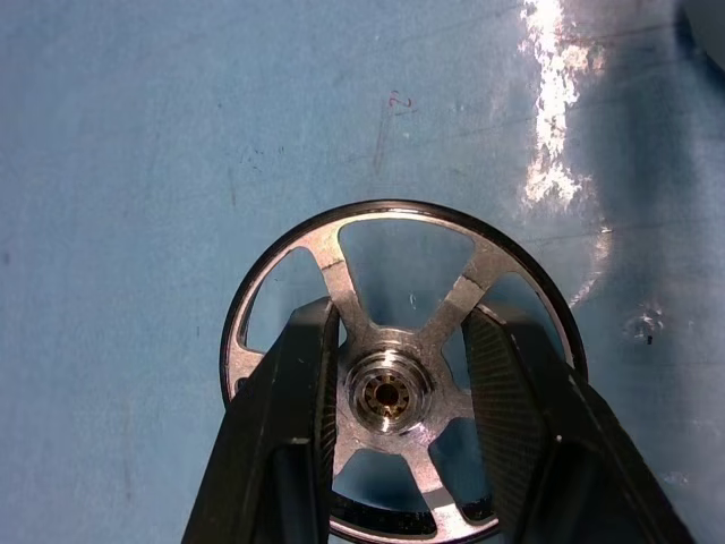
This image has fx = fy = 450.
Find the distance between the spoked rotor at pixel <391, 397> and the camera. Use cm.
9.6 centimeters.

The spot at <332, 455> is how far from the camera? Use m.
0.076 meters.

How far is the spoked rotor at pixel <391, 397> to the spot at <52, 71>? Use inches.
10.9 inches.

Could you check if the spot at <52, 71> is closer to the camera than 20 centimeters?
No.

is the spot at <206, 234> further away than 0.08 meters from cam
Yes.

